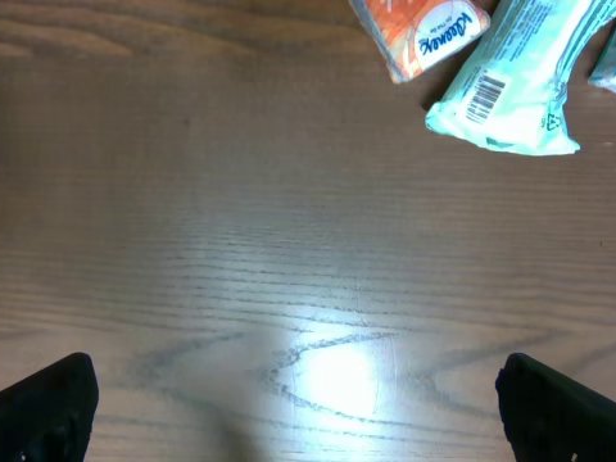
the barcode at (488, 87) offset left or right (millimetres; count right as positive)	+102
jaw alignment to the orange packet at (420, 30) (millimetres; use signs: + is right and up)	(+64, +72)
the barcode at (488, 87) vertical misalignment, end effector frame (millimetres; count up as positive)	+45
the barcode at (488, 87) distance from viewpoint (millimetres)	216
